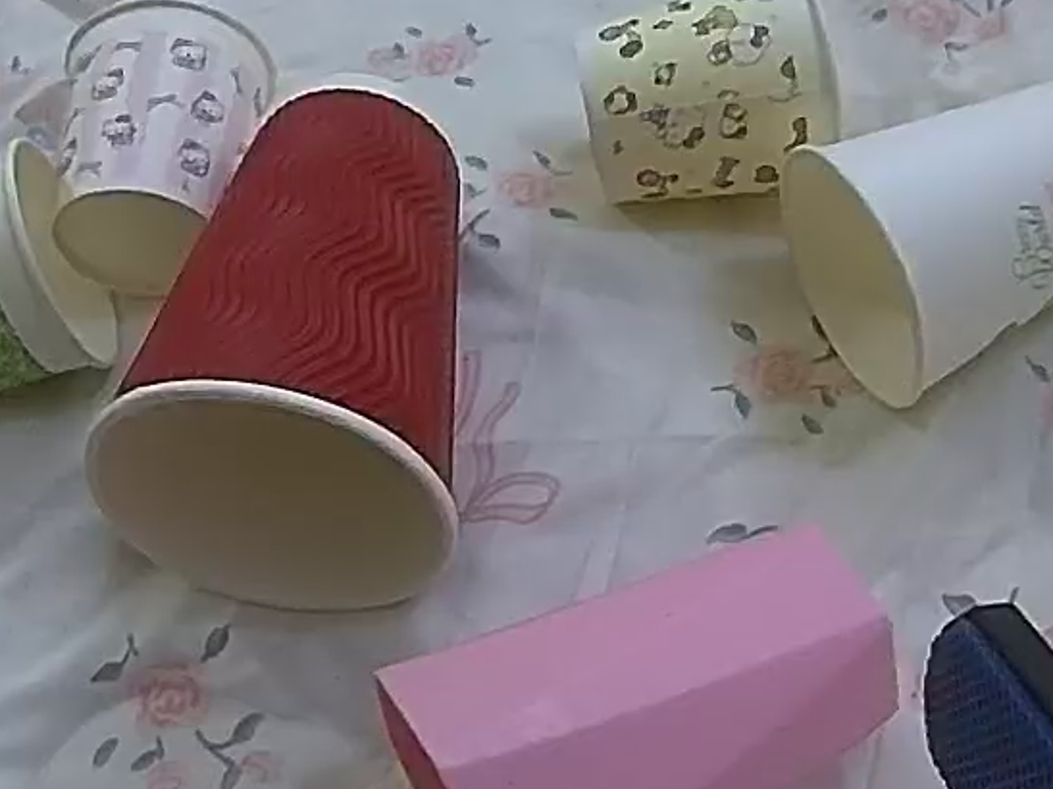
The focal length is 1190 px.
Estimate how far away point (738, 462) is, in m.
0.293
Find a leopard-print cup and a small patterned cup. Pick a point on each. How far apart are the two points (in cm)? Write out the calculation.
Leopard-print cup: pixel (709, 87), depth ≈ 31.6 cm
Small patterned cup: pixel (151, 139), depth ≈ 33.2 cm
Gap in the image plane ≈ 15.7 cm
Depth gap = 33.2 - 31.6 = 1.6 cm
Distance = √(gap in the image plane² + depth gap²) = √(15.7² + 1.6²) = 15.8 cm
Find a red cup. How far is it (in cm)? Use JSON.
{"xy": [282, 337], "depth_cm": 24.9}
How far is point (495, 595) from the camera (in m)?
0.281
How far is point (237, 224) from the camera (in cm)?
28.7
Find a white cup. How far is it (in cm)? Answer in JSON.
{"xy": [959, 233], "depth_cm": 25.8}
